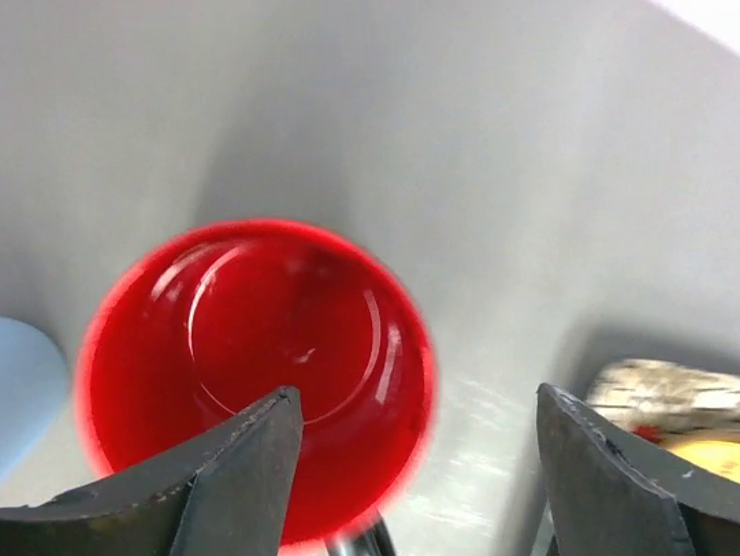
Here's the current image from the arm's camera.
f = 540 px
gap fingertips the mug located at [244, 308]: 13.3 cm
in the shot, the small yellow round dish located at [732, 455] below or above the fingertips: Below
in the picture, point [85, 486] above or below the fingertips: Below
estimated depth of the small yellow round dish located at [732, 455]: 30.0 cm
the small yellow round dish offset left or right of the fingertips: Right: 17.9 cm
